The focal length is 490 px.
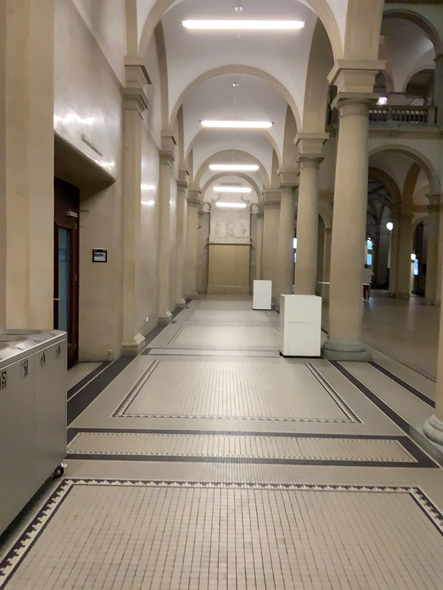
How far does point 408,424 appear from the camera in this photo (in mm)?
4566

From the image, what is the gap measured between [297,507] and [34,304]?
7.97 ft

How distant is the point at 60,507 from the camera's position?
297 cm

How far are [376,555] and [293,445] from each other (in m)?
1.60

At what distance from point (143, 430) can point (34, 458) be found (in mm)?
1555

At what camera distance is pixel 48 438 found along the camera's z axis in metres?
3.27

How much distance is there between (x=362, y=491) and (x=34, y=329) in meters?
2.49

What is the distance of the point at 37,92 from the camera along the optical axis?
12.5 ft

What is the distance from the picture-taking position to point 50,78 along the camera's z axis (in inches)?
157

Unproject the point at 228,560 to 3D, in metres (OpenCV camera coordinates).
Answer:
(0.03, 1.35, 2.48)

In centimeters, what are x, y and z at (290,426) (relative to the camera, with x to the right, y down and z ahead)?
(63, 123, 454)

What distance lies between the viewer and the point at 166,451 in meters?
3.92

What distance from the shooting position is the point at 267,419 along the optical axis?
15.5 feet

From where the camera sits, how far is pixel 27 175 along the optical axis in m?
3.70

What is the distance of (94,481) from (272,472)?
1.25 m

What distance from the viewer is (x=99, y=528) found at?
9.04 ft

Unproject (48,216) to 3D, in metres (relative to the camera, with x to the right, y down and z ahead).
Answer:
(-1.35, -0.59, 3.80)
